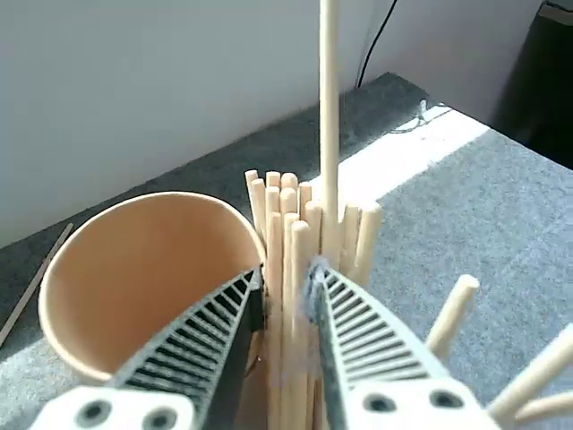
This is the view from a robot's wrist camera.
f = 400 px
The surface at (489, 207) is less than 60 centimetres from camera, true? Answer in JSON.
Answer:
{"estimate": true}
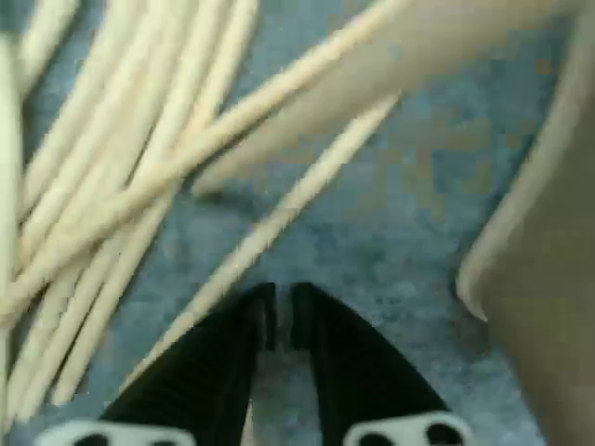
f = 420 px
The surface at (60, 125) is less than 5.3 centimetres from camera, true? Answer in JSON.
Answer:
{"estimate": false}
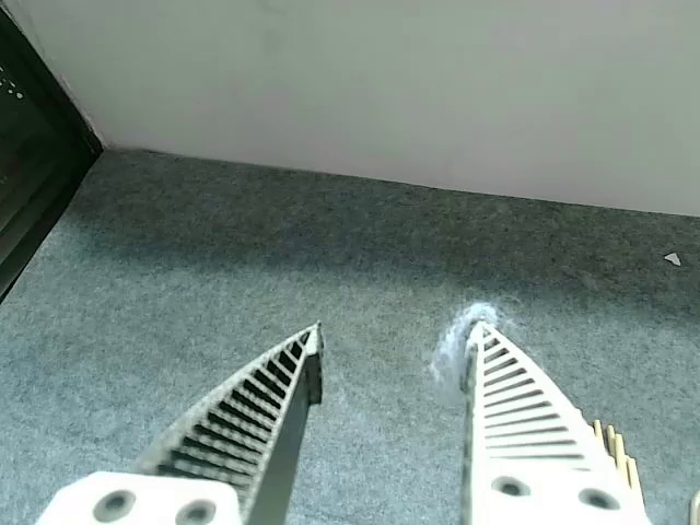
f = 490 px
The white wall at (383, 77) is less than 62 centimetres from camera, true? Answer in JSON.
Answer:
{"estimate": true}
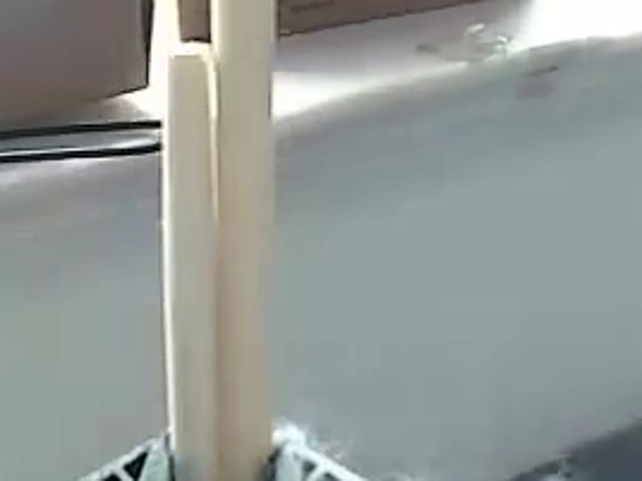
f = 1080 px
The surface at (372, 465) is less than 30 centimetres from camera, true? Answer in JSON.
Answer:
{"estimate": false}
